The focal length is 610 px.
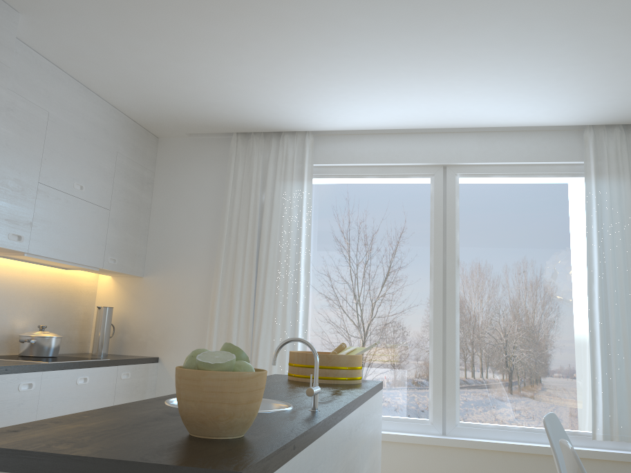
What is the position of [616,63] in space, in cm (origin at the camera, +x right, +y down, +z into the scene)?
(164, -94, 330)

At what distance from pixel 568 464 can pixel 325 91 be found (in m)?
2.67

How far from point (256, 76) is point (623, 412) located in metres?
3.10

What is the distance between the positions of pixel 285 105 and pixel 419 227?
135cm

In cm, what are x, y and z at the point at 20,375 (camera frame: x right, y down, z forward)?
(-151, 71, 318)

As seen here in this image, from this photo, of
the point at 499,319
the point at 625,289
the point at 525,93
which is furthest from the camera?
the point at 499,319

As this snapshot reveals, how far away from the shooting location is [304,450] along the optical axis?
1.49 metres

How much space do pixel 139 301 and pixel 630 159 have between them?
12.3 ft

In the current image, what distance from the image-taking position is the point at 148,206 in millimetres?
4901

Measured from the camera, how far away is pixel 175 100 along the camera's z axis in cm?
416

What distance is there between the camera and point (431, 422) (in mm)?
4317

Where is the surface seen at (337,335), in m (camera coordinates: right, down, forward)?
(0.16, 0.73, 4.56)

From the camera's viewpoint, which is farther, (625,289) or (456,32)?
(625,289)

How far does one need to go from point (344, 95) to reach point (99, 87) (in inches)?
63.9

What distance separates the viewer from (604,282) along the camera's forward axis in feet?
13.5

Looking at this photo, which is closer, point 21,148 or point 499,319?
point 21,148

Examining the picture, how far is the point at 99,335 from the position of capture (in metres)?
4.60

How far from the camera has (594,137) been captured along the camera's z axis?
14.0 ft

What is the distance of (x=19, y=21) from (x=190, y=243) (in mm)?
2130

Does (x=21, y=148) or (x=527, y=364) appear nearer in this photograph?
(x=21, y=148)

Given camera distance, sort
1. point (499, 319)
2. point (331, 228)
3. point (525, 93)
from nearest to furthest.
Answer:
point (525, 93)
point (499, 319)
point (331, 228)

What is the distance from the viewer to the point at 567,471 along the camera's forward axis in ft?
6.23

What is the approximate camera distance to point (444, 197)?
4.59 metres
